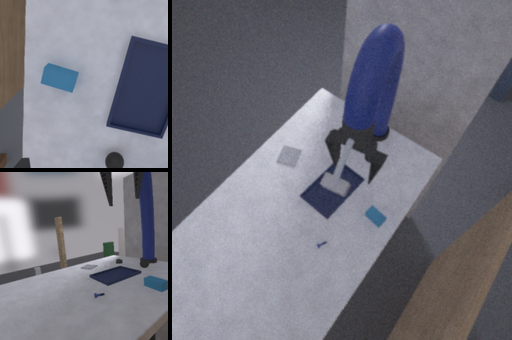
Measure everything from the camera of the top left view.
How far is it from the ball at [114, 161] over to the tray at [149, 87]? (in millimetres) In the real scene, the ball at [114, 161] and the tray at [149, 87] are separated by 179mm, point to point.
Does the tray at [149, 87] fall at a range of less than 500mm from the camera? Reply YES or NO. YES
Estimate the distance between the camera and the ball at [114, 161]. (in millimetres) The ball at [114, 161] appears at a camera distance of 440mm.
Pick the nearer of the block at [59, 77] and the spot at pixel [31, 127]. When the block at [59, 77] and the spot at pixel [31, 127] are compared by distance to the camera, the closer is the block at [59, 77].
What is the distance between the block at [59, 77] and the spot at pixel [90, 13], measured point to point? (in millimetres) A string stretched from the block at [59, 77] to the spot at pixel [90, 13] would measure 132mm.
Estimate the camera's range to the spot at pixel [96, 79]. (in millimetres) In camera coordinates, the spot at pixel [96, 79] has a depth of 414mm.
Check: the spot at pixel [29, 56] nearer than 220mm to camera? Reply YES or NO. NO
